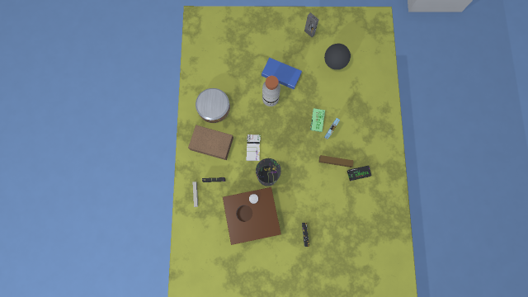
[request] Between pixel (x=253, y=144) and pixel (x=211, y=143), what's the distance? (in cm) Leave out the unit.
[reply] 10.6
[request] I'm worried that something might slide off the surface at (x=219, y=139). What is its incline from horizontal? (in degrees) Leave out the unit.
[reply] 0
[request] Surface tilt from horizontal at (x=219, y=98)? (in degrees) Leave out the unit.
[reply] 0
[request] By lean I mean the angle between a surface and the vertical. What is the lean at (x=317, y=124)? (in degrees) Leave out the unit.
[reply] 90
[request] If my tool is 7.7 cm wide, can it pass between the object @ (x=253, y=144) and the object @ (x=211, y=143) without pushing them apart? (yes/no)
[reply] no
